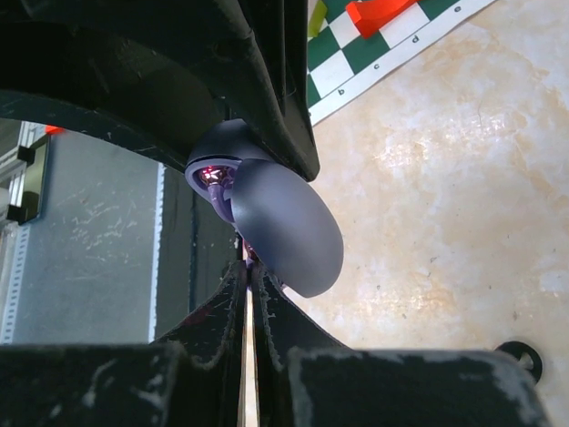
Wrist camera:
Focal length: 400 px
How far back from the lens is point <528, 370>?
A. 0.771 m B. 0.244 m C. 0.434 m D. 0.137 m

B

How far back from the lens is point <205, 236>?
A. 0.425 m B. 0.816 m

A

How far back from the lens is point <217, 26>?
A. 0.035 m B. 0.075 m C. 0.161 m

B

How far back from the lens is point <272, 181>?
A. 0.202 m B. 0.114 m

B

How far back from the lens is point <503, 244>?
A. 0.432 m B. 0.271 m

B

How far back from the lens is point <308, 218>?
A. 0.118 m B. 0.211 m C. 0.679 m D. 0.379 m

A

